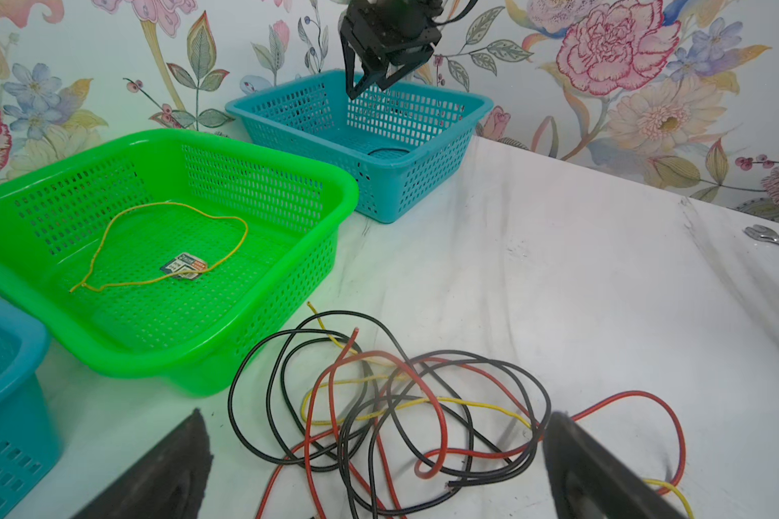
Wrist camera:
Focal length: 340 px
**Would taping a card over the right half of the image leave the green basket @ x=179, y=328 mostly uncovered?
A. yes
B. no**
A

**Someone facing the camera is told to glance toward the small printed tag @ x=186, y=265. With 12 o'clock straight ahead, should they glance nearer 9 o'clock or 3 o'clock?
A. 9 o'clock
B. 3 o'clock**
B

